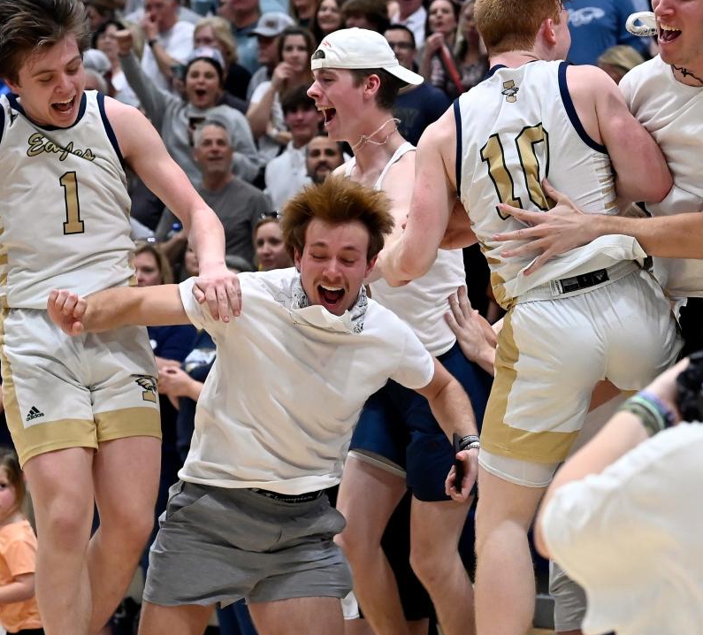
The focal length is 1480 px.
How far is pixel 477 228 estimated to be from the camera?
4.07 m

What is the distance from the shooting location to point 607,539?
2.29 meters

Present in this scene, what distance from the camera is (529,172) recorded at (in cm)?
392

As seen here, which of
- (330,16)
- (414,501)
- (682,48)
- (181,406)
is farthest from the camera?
(330,16)

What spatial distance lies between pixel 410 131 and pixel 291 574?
3.16 m

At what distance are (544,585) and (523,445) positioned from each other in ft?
10.4

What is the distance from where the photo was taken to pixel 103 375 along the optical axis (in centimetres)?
431

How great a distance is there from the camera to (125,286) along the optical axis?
437 cm

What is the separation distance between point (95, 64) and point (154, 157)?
6001 millimetres

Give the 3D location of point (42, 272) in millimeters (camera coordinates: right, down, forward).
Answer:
(-893, -129, 4283)

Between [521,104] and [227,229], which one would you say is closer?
[521,104]

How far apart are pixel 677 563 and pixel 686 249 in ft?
5.23

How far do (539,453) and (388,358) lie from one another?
65 centimetres

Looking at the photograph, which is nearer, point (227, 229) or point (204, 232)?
point (204, 232)

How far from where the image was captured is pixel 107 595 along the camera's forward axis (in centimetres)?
439

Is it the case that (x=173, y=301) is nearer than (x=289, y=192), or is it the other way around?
(x=173, y=301)

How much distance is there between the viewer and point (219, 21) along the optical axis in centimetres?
986

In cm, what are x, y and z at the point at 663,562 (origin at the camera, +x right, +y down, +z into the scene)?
(49, 38, 232)

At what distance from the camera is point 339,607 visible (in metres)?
4.24

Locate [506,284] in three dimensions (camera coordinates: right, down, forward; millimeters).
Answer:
(418, -89, 4000)

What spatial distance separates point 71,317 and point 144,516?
2.05 feet

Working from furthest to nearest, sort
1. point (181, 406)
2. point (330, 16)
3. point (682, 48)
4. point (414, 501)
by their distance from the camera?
point (330, 16), point (181, 406), point (414, 501), point (682, 48)

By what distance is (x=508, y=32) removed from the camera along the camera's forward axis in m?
4.09
